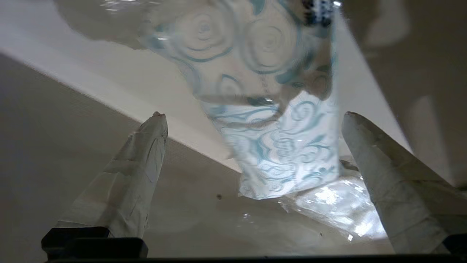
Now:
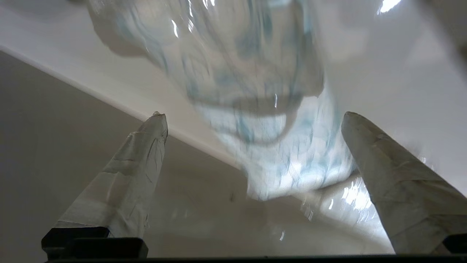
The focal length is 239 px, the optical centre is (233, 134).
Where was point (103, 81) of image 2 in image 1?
[87, 76]
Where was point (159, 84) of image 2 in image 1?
[154, 84]
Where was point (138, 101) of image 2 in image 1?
[127, 100]
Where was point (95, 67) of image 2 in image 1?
[79, 60]
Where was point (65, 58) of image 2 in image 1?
[41, 47]
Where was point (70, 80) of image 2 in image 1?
[45, 73]
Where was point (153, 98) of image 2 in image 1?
[145, 98]
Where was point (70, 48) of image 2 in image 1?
[50, 37]
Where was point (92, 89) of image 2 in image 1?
[72, 84]
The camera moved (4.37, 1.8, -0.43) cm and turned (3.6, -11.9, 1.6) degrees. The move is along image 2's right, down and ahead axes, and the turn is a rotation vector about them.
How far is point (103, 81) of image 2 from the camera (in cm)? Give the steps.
Match in image 1: (87, 76)
Lens distortion: small
With the camera's turn undone = (87, 76) rotated by (-3.6, 11.9, -1.6) degrees = (148, 99)
Disparity in x = 148 - 103 = 45 px
Pixels from centre = 148 - 233 = -85 px
Depth = (focal length * move right - pixels from centre * move ahead) / disparity = (239 * 4.37 - (-85) * (-0.43)) / 45 = (1044.43 - 36.55) / 45 = 1007.88 / 45 = 22.4 cm
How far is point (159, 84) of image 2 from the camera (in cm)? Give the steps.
Match in image 1: (154, 84)
Lens distortion: small
With the camera's turn undone = (154, 84) rotated by (-3.6, 11.9, -1.6) degrees = (206, 103)
Disparity in x = 206 - 159 = 47 px
Pixels from centre = 206 - 233 = -27 px
Depth = (focal length * move right - pixels from centre * move ahead) / disparity = (239 * 4.37 - (-27) * (-0.43)) / 47 = (1044.43 - 11.61) / 47 = 1032.82 / 47 = 22.0 cm
